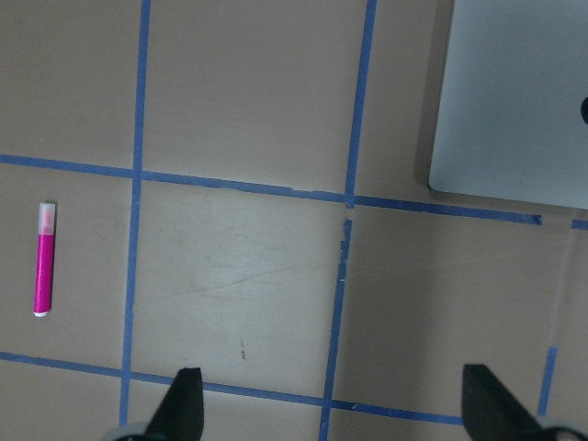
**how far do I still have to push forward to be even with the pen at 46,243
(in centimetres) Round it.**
approx. 33 cm

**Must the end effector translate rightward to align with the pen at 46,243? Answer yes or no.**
no

